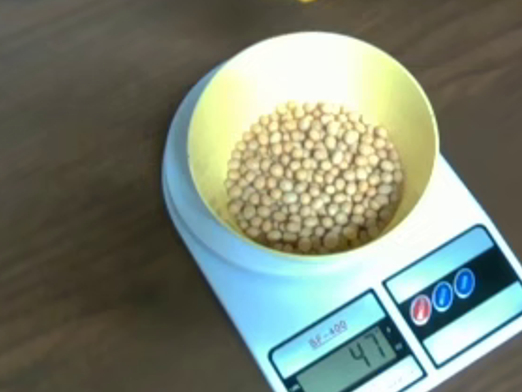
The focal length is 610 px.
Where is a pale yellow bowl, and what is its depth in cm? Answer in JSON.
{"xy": [301, 68], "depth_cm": 31.8}
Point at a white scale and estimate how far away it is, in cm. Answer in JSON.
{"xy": [359, 331], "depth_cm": 32.6}
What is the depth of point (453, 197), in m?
0.345
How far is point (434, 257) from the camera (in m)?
0.336
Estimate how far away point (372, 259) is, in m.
0.335
